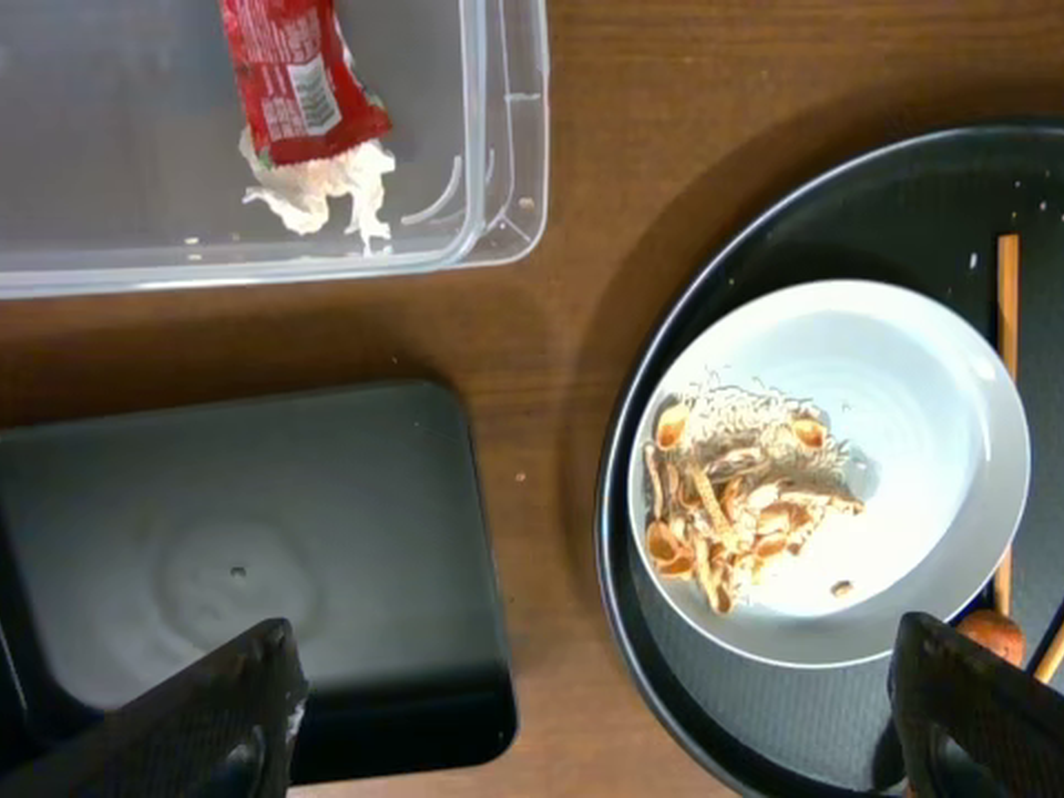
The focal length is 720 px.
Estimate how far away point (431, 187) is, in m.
0.320
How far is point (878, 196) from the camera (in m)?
0.322
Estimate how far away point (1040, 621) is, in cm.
36.9
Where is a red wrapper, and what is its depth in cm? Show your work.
Position in the image: (293, 91)
Edges: (237, 88), (350, 64)
Size in pixels = √((350 - 237)² + (88 - 64)²) = 116 px
Actual size ≈ 4.4 cm
Depth = focal length × actual size / size in pixels = 720 × 4.4 / 116 = 27.3 cm
